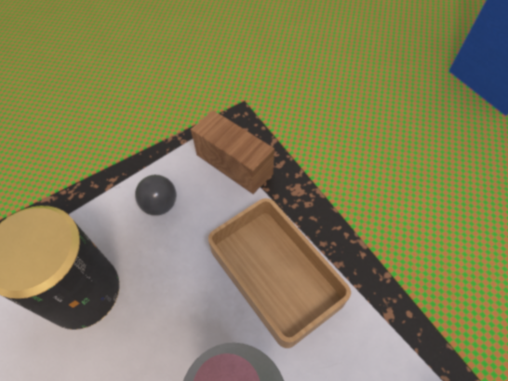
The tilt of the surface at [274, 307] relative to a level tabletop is 0 deg.
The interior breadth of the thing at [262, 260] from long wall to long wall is 6.9 cm.
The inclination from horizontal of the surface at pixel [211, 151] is 90 deg.
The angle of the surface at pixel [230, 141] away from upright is 90 deg.
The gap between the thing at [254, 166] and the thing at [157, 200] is 5.2 cm.
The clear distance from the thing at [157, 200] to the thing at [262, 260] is 5.4 cm.
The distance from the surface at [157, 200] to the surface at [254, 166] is 10.1 cm.
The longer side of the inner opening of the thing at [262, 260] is 11.7 cm.
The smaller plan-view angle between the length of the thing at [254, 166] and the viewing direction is 50 deg.
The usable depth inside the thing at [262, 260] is 2.5 cm.
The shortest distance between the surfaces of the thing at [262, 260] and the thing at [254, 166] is 2.3 cm.
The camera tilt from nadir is 31 deg.
